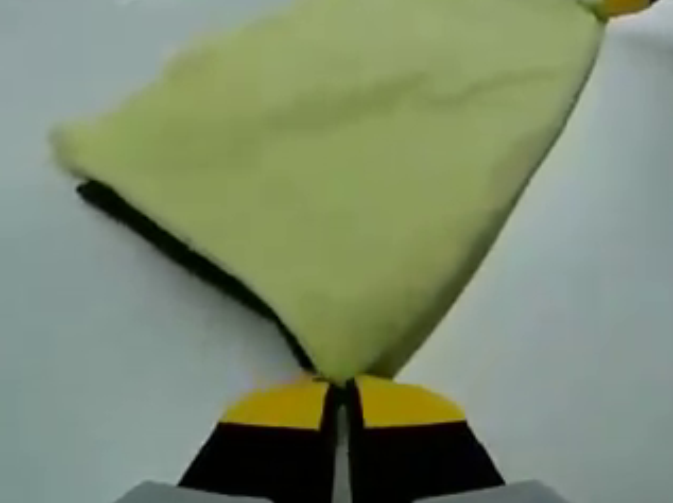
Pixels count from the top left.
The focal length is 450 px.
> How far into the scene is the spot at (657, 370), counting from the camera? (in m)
Approximately 0.129 metres.
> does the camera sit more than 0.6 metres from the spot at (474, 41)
no
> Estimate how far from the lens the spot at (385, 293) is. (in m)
I'd estimate 0.142 metres.
